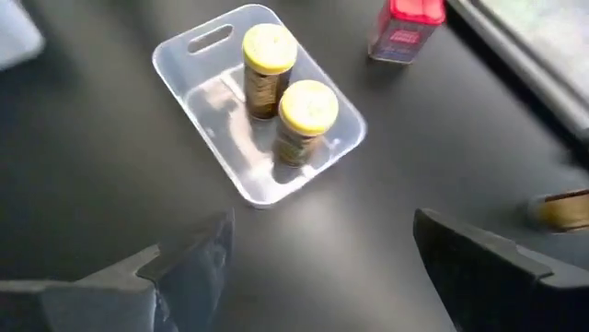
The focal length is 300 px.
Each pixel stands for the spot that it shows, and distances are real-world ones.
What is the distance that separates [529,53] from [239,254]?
508mm

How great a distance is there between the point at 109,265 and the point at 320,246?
220mm

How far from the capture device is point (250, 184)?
1.138 ft

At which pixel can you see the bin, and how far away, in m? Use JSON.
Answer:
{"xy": [199, 41], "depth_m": 0.318}

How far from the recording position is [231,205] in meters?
0.337

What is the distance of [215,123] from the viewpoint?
1.193 ft

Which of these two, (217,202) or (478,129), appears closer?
(217,202)

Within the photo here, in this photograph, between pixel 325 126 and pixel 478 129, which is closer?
pixel 325 126

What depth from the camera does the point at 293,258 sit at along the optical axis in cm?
32.8

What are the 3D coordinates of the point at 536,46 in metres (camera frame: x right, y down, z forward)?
(0.369, -0.188, 0.457)

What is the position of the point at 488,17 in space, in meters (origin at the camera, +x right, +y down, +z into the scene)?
(0.295, -0.234, 0.459)

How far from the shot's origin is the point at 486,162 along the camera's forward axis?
1.306 ft

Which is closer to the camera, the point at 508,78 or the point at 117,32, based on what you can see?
the point at 117,32

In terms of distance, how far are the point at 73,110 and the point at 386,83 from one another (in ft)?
1.305

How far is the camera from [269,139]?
36.5 centimetres

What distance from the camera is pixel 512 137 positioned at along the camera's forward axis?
0.416 meters

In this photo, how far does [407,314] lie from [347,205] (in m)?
0.134

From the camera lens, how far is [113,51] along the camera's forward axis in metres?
0.376
